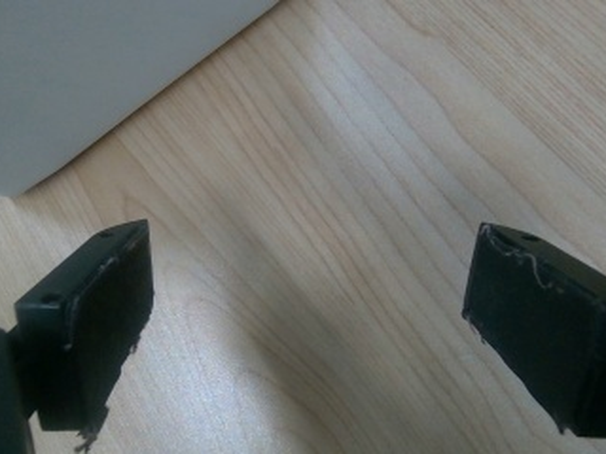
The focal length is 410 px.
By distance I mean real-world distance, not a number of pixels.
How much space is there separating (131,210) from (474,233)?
0.122m

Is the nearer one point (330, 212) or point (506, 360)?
point (506, 360)

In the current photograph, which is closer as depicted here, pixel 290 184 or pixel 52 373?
pixel 52 373

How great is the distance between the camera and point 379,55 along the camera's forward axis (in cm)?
15.9

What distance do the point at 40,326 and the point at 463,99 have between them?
0.150 m

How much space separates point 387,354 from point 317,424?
32 millimetres

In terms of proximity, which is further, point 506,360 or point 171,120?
point 171,120

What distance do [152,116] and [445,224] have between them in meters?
0.116

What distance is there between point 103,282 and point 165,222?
79mm

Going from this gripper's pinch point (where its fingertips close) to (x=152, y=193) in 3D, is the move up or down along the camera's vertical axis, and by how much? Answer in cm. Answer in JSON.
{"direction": "up", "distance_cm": 1.9}

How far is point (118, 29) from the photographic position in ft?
0.385

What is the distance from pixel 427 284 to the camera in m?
0.141

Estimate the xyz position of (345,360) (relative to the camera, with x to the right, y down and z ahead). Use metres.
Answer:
(0.014, 0.044, 0.136)

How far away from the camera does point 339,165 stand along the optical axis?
15.0 centimetres

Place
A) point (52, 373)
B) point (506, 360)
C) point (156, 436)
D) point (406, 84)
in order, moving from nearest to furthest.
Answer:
1. point (52, 373)
2. point (506, 360)
3. point (156, 436)
4. point (406, 84)

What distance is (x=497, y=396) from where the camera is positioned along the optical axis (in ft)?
0.436

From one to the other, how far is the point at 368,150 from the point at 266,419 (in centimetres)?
9.9

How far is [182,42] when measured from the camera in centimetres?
14.0

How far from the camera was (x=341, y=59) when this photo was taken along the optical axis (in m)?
0.159

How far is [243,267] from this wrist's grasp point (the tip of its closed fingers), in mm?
38

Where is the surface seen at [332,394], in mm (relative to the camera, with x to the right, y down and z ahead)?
(9, 54, 134)

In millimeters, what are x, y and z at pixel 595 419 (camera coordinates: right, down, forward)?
(47, 31, 70)

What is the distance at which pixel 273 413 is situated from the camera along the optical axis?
0.133 meters

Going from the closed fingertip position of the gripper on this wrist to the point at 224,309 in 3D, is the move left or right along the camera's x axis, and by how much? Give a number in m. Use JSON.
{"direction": "left", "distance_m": 0.026}

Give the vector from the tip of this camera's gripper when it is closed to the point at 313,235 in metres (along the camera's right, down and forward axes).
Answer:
(0.004, -0.003, 0.032)

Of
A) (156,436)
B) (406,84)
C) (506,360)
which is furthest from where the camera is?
(406,84)

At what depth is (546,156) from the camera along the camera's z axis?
14.9 centimetres
